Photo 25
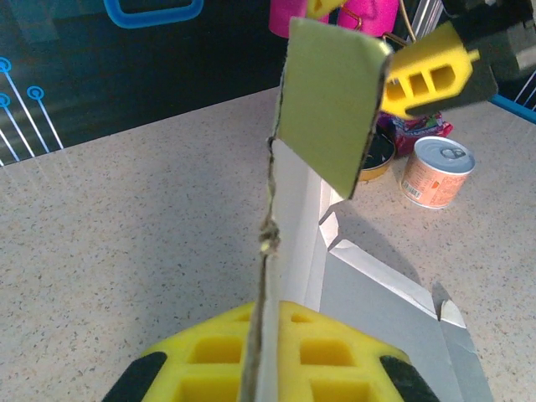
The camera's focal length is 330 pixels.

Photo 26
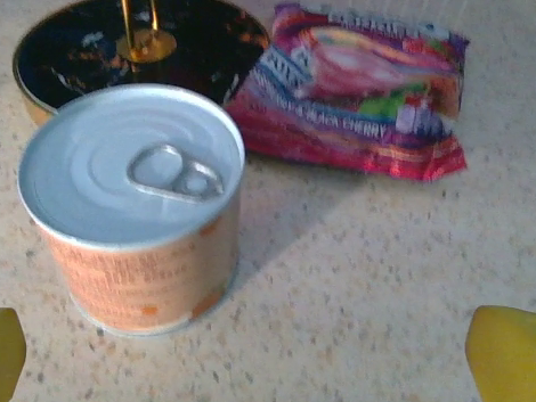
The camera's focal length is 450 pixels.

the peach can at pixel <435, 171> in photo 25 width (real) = 0.071 m
